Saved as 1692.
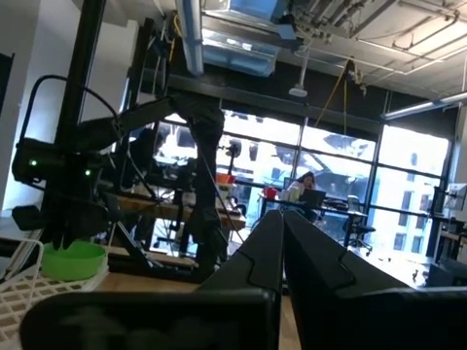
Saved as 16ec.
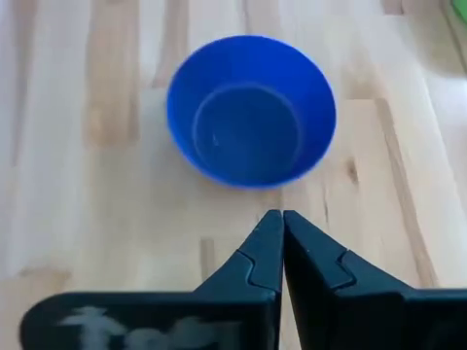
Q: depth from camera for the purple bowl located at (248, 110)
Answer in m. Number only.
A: 0.27
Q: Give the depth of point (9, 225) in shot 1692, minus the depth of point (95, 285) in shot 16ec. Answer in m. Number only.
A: 3.31
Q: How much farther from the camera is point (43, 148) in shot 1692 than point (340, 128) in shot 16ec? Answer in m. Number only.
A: 0.30
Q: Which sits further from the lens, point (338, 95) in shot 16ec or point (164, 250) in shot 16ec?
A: point (338, 95) in shot 16ec
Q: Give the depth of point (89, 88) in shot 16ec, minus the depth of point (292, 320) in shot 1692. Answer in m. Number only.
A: -0.37
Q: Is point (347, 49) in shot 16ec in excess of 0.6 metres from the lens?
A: Nope
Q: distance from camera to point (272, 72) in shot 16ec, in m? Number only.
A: 0.26
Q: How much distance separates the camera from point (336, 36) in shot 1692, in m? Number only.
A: 3.65
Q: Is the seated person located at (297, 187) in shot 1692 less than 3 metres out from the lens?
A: Nope
